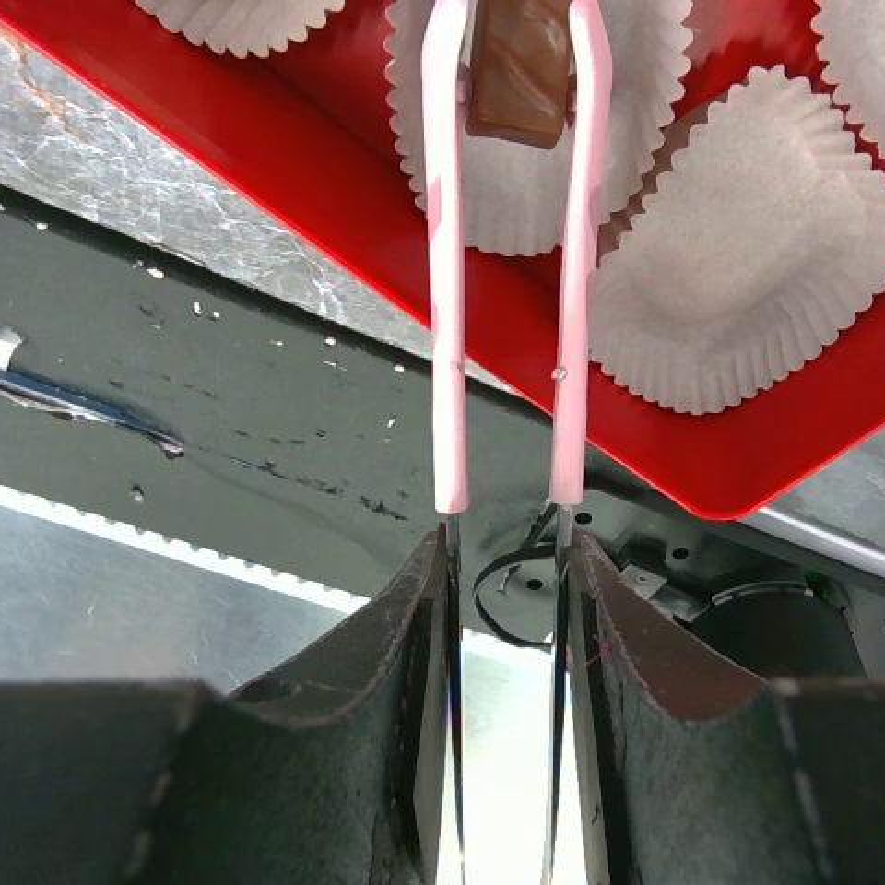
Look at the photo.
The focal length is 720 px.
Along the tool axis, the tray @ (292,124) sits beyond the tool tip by 0.08 m.
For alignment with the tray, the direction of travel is left.
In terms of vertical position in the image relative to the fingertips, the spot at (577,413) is further up.
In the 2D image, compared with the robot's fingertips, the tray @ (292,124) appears higher.
